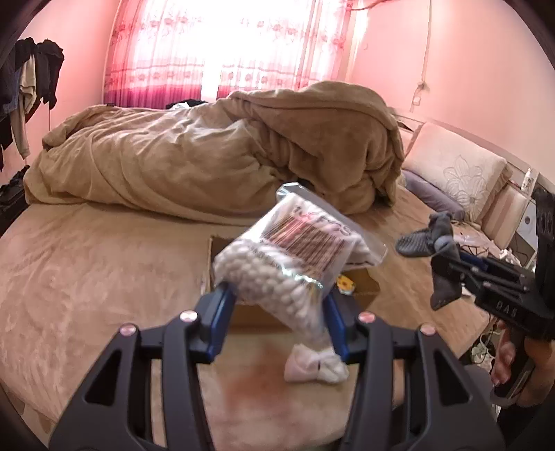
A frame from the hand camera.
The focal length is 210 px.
nearest to cam (point (255, 292)|point (93, 203)): point (255, 292)
spatial distance point (445, 245) to point (255, 292) (millimeters): 180
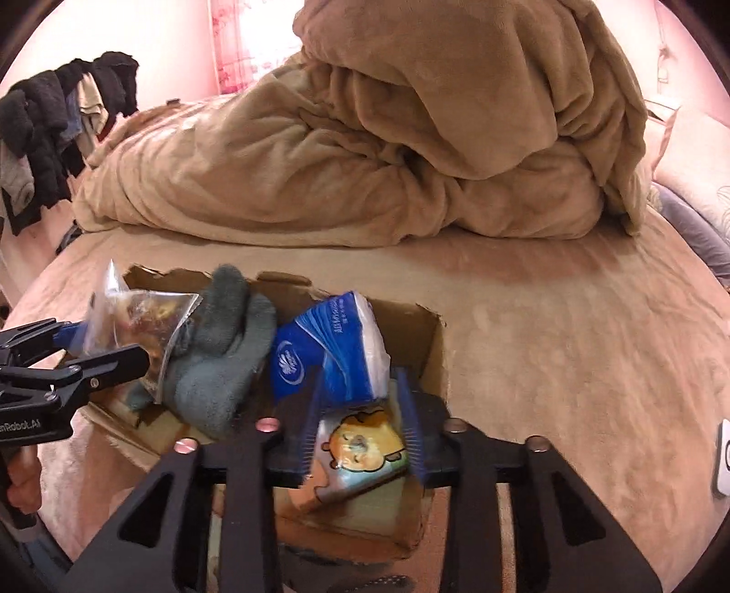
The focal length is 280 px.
nearest to cam (point (184, 480)|point (228, 200)): point (184, 480)
spatial distance point (295, 528) to point (173, 235) (millimeters): 431
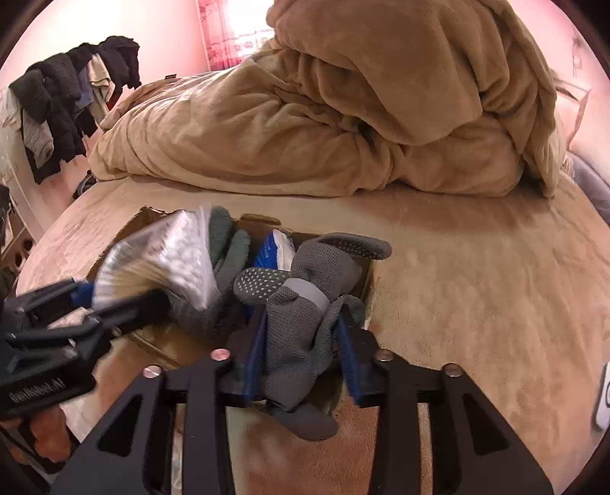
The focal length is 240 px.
nearest to cam (point (312, 335)|point (156, 183)): point (312, 335)
spatial distance point (241, 208) to point (156, 183) (millimeters): 274
